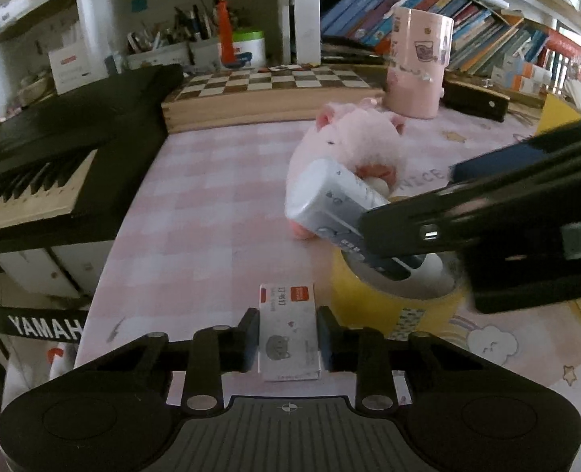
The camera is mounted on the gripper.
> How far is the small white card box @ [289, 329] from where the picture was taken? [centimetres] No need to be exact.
It's about 14 centimetres away.
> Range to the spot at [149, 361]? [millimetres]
The depth is 74 millimetres.
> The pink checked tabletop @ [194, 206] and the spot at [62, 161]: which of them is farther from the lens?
I'd go with the spot at [62, 161].
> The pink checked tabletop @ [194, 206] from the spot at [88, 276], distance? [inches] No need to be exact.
35 inches
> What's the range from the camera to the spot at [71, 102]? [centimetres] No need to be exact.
Somewhere near 40 centimetres.
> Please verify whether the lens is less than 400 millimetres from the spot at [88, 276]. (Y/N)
N
